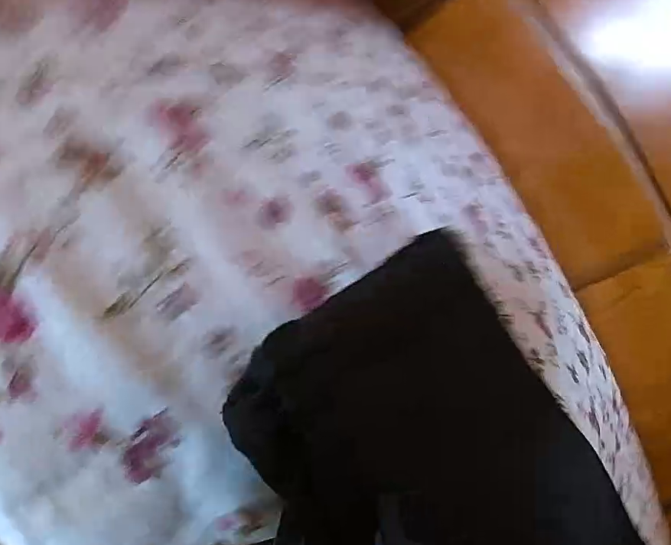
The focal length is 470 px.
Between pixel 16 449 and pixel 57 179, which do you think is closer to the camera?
pixel 16 449

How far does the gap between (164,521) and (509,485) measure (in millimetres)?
156

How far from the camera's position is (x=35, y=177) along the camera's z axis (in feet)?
0.420

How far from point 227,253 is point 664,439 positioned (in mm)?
625

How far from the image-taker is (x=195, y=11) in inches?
9.62

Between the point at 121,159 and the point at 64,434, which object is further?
the point at 121,159

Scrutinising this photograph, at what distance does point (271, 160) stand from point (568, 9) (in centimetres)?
46.1

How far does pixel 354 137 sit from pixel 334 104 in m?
0.031

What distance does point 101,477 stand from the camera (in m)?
0.099

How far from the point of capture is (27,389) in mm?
97

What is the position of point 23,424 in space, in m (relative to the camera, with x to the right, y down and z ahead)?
(-0.077, 0.033, 0.092)

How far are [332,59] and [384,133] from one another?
0.248 feet

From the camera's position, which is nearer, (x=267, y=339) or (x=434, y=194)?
(x=267, y=339)

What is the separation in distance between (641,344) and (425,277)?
44.1 centimetres

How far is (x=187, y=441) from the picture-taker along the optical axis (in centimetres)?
12.1

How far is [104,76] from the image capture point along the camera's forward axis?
0.559ft

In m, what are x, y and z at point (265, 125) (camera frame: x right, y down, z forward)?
(-0.035, -0.076, 0.233)

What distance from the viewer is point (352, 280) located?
0.711 feet

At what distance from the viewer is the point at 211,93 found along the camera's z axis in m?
0.216

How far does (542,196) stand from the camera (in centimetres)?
52.6

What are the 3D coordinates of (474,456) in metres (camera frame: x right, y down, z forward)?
(0.060, 0.076, 0.182)

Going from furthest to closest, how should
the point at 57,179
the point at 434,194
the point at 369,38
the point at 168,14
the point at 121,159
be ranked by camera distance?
the point at 369,38
the point at 434,194
the point at 168,14
the point at 121,159
the point at 57,179

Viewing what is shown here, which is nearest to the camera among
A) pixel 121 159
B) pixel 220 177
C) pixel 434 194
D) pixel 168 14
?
pixel 121 159
